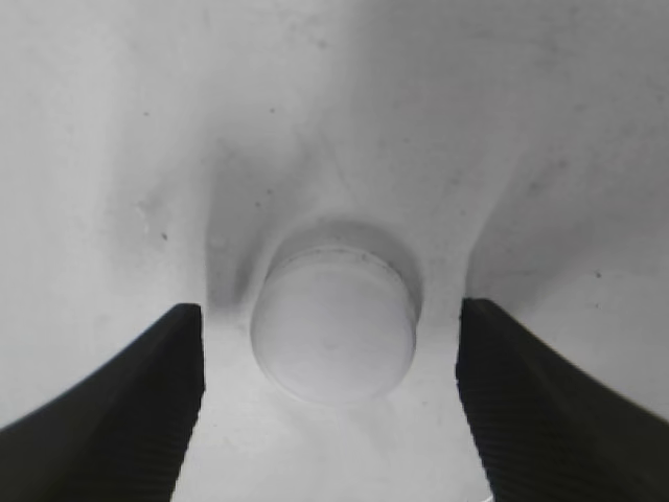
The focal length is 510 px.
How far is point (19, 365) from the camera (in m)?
0.143
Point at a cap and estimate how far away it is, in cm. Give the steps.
Position in the image: (332, 329)
Opposite edges: (252, 325), (415, 325)
Size in pixels = 415 - 252 = 163 px
Real size ~ 3.8 cm
Depth = focal length * real size / size in pixels = 510 * 3.8 / 163 = 11.9 cm
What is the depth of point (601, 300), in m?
0.114
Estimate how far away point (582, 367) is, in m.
0.121
